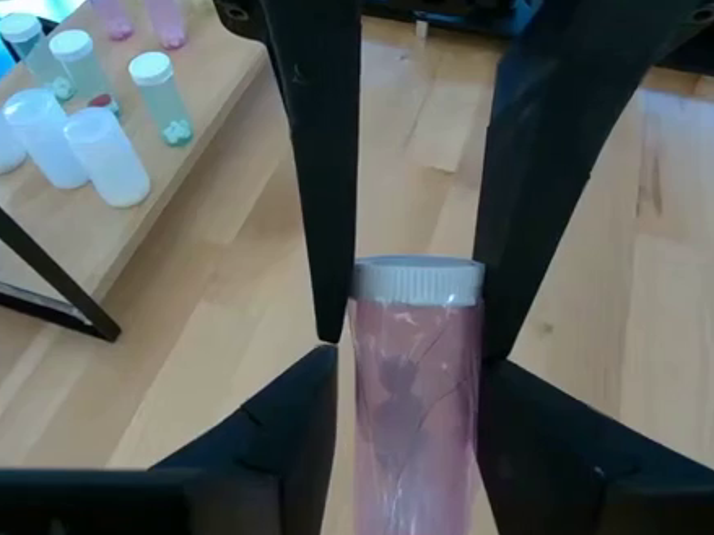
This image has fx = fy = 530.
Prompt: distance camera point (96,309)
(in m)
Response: 0.326

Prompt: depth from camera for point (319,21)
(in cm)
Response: 8.3

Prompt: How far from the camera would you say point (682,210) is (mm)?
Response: 400

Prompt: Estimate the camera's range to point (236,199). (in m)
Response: 0.420

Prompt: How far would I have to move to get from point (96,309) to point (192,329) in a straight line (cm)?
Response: 6.1

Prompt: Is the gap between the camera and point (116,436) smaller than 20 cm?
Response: no

